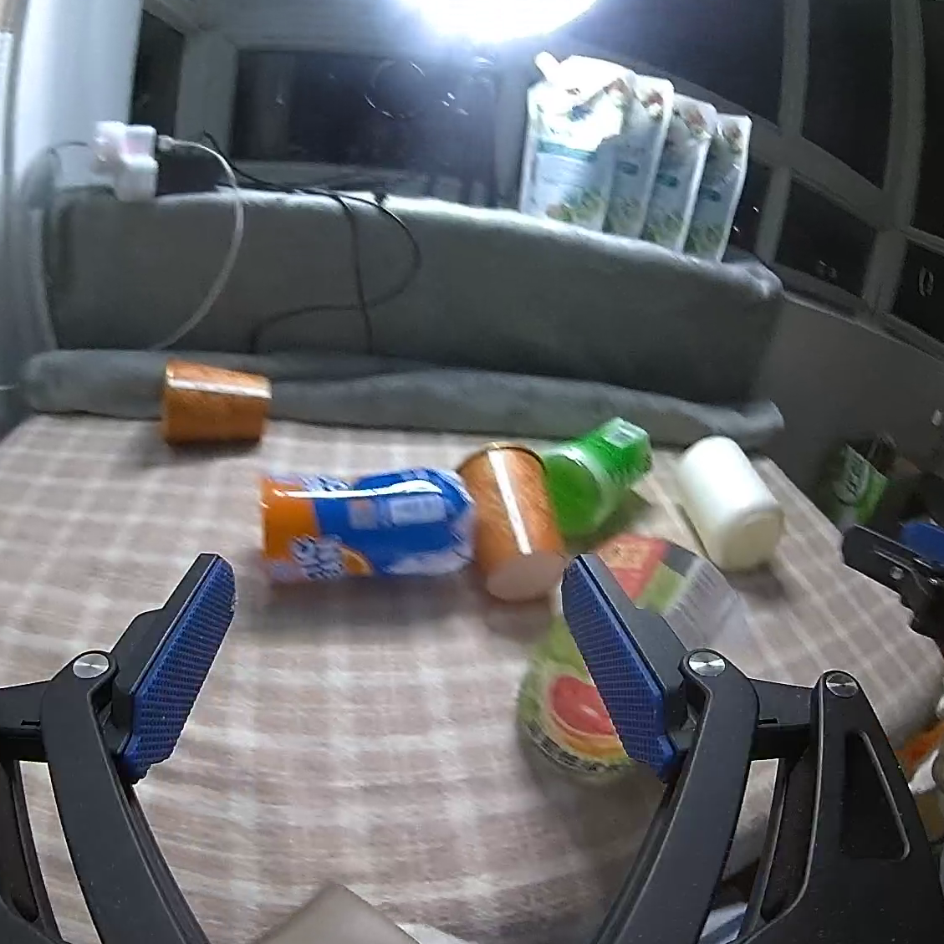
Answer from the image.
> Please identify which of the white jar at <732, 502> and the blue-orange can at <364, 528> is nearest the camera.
The blue-orange can.
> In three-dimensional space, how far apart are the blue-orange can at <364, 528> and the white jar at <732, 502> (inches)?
10.5 inches.
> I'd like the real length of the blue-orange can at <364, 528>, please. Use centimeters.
11.7 centimeters.
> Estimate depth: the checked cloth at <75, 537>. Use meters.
0.290 meters.
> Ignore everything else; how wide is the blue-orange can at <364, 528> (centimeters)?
5.8 centimeters.
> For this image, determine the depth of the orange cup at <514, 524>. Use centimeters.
28.7 centimeters.
